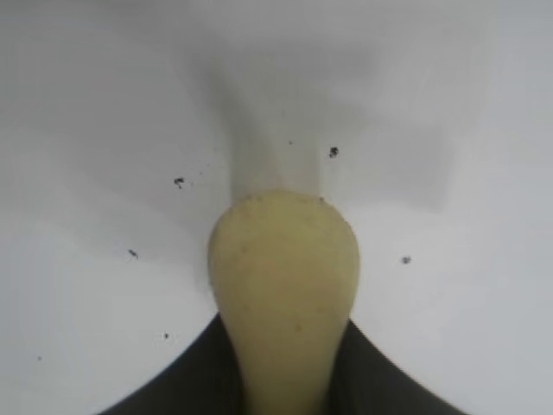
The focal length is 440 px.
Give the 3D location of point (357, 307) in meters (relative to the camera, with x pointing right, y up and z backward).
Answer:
(0.026, -0.037, -0.149)

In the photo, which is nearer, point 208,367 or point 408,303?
point 208,367

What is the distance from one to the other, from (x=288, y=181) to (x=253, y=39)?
0.042m

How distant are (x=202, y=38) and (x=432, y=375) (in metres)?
0.135

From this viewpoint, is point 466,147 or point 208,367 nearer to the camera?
point 208,367

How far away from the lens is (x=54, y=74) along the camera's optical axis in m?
0.126

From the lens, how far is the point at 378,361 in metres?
0.081

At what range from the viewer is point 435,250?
0.142 metres

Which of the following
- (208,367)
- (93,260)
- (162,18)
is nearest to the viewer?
(208,367)

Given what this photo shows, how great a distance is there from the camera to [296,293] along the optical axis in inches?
4.06

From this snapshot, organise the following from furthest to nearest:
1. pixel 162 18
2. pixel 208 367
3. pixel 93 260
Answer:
pixel 93 260, pixel 162 18, pixel 208 367

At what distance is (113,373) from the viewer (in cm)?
15.8

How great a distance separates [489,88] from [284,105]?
5.9 centimetres

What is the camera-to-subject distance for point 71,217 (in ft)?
0.459

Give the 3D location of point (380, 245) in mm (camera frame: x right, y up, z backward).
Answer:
(32, -15, -141)

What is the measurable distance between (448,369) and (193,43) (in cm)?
13.6

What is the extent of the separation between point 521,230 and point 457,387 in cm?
6.2

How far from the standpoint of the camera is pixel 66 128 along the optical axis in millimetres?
131

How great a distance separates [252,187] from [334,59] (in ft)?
0.144

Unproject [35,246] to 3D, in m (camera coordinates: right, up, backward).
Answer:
(-0.078, -0.016, -0.143)

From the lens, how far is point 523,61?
0.126 m

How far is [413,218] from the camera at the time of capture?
138 mm
